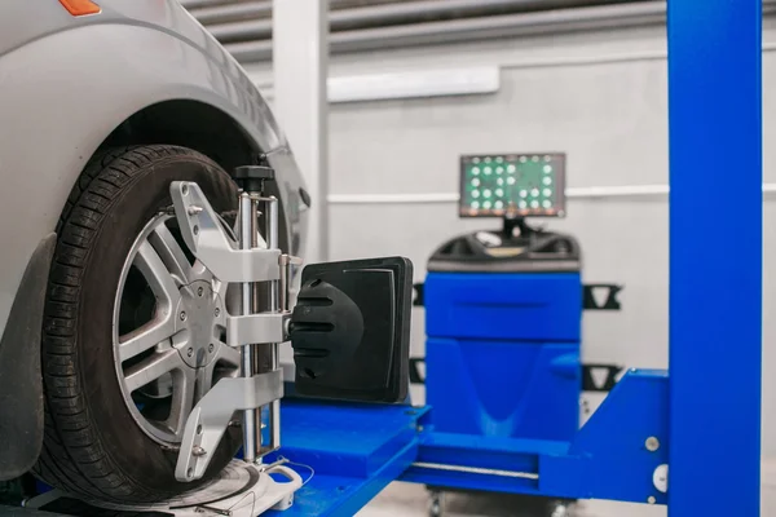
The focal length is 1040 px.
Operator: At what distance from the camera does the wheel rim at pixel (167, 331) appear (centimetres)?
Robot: Roughly 210.8 centimetres.
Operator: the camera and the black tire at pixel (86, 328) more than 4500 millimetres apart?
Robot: No.
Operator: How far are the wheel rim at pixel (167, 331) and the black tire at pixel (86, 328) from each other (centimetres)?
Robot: Roughly 18.2 centimetres.
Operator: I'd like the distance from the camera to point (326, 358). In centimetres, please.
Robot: Roughly 210.4 centimetres.
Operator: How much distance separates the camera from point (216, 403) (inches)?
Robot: Roughly 81.9 inches.
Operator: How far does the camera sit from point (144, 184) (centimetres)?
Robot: Roughly 208.3 centimetres.
